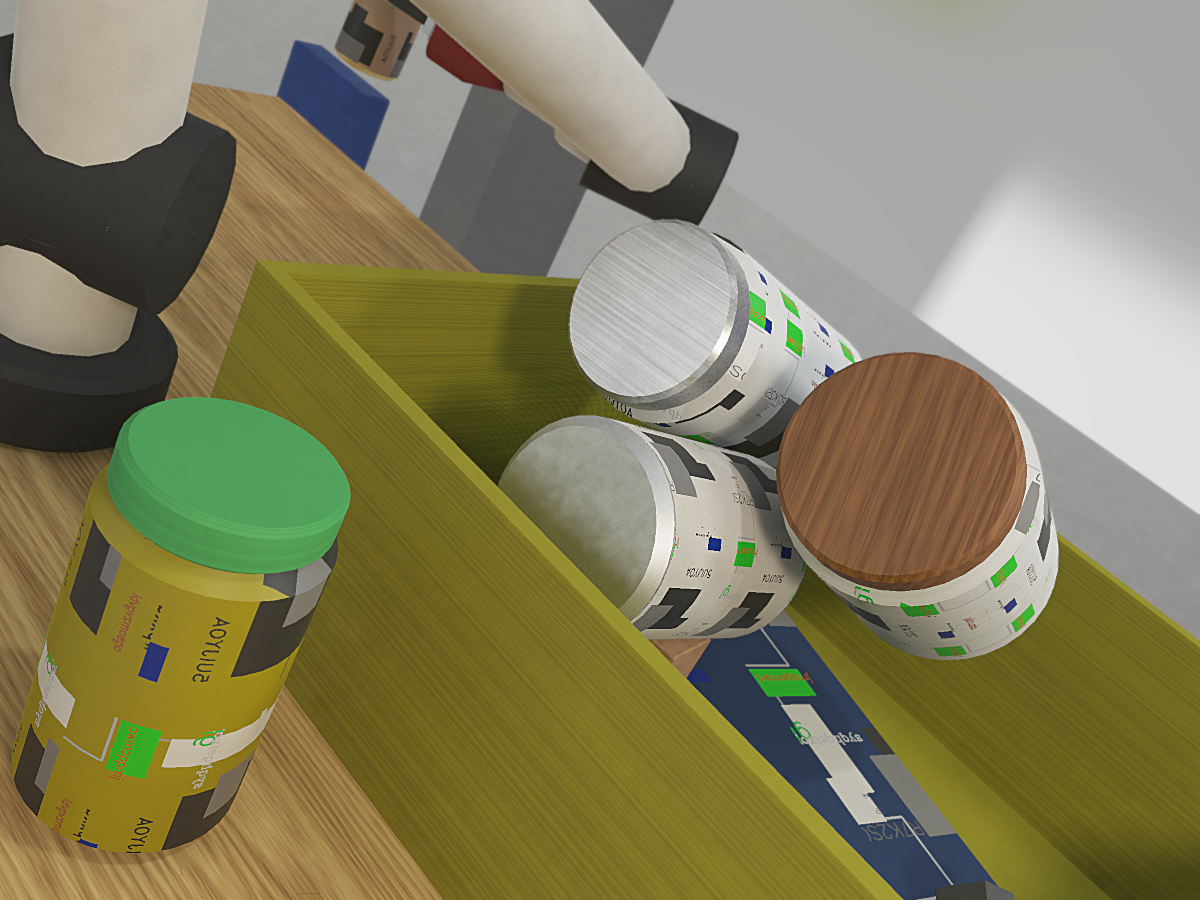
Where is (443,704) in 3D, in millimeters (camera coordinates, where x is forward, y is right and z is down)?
(371, -48, 79)

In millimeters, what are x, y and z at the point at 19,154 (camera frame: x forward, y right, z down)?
(426, -206, -105)

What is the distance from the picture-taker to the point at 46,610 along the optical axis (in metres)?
0.41

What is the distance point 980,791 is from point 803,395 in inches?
8.88

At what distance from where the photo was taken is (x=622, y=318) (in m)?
0.43

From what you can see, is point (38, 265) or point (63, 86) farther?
point (38, 265)

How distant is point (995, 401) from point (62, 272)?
0.34 metres

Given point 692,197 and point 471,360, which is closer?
point 471,360

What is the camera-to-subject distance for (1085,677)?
53.4 centimetres

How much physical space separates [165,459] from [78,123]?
7.15 inches

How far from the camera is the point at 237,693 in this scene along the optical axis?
1.041 ft

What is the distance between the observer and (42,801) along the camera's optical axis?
1.083 feet

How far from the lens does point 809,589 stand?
0.62 meters

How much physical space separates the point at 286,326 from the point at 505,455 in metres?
0.19

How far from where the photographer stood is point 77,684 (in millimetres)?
312

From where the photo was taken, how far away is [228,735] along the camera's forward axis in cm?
32.7
